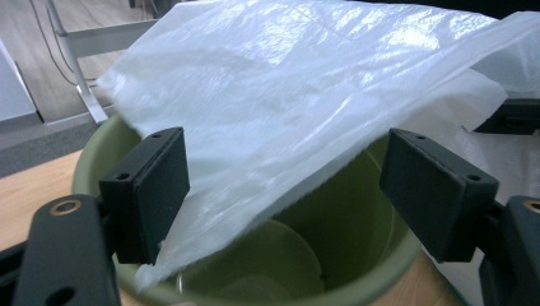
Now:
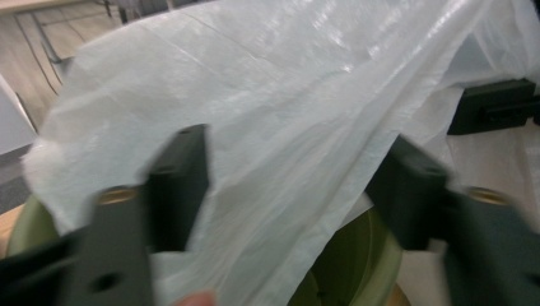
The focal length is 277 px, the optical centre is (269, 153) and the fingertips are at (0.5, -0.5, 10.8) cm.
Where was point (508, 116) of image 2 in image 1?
[521, 125]
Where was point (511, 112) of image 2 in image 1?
[523, 123]
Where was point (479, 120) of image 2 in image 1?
[498, 124]
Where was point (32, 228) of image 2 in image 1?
[93, 165]
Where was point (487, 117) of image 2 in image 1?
[505, 123]
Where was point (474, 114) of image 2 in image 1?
[498, 118]
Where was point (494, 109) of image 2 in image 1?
[513, 117]
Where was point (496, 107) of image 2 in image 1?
[514, 116]
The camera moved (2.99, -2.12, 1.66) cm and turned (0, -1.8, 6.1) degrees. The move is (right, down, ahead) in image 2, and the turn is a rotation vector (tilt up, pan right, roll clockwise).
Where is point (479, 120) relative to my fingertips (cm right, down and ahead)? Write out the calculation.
Same point in image 1: (498, 124)
Lens distortion: small
Corrected for the turn = (498, 124) rotated by (0, 1.8, -6.1) degrees = (508, 98)
Shift in x = 508 - 479 = 29 px
Pixels from centre = 508 - 269 = 239 px
Depth = (focal length * move right - pixels from centre * move ahead) / shift = (277 * 2.99 - 239 * 1.66) / 29 = (828.23 - 396.74) / 29 = 431.49 / 29 = 14.9 cm
Right of the camera = (x - centre x) * depth / focal length = (479 - 269) * 14.9 / 277 = 11.3 cm
Down from the camera = (y - centre y) * depth / focal length = (120 - 153) * 14.9 / 277 = -1.8 cm
From the fingertips = (right, down, depth) - fingertips = (11.3, -1.8, 14.9) - (0.5, -0.5, 10.8) = (10.8, -1.3, 4.1) cm
Between the fingers? no
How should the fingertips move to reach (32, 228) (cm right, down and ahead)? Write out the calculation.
Same point in image 1: (93, 165)
Lens distortion: small
Corrected for the turn = (93, 165) rotated by (0, 1.8, -6.1) degrees = (107, 183)
Shift in x = 107 - 32 = 75 px
Pixels from centre = 107 - 269 = -162 px
Depth = (focal length * move right - pixels from centre * move ahead) / shift = (277 * 2.99 - (-162) * 1.66) / 75 = (828.23 - (-268.92)) / 75 = 1097.15 / 75 = 14.6 cm
Right of the camera ~ -12.6 cm
Down from the camera ~ 4.1 cm
From the fingertips = (right, down, depth) - fingertips = (-12.6, 4.1, 14.6) - (0.5, -0.5, 10.8) = (-13.1, 4.6, 3.8) cm
Between the fingers? no
